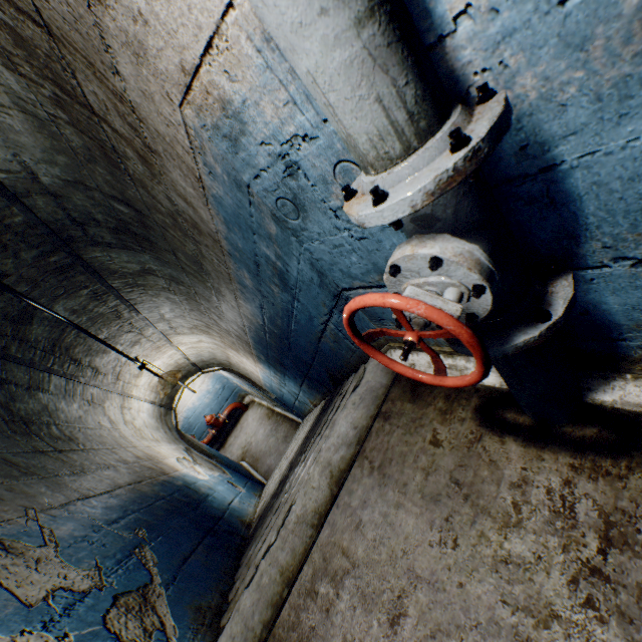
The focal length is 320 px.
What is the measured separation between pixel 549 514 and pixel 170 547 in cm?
231

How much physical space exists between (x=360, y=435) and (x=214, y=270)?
1.56 meters

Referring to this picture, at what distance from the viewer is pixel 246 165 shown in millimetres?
1214

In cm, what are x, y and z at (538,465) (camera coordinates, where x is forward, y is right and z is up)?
(115, 78, -52)

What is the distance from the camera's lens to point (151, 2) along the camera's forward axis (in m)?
0.87

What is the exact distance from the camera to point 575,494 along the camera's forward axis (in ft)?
3.41

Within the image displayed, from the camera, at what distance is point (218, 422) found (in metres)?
9.62

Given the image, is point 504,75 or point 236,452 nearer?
point 504,75

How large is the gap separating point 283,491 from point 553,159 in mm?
2667

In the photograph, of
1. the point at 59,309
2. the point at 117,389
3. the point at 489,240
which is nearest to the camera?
the point at 489,240

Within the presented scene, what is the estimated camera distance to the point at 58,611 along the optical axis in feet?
4.07

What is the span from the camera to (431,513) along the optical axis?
50.3 inches

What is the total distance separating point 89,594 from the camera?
4.62 feet

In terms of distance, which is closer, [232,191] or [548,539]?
[548,539]

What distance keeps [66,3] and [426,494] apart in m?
2.16

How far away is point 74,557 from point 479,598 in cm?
181

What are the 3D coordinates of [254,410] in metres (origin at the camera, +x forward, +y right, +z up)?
(9.88, -2.05, -2.76)

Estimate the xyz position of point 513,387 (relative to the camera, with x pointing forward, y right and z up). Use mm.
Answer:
(1139, 681, -237)

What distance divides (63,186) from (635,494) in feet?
9.65

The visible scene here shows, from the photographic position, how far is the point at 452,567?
44.2 inches

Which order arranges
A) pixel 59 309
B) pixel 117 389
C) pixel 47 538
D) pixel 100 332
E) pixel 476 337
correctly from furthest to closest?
pixel 117 389, pixel 100 332, pixel 59 309, pixel 47 538, pixel 476 337

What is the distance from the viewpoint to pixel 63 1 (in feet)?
3.35

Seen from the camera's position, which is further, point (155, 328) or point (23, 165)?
point (155, 328)
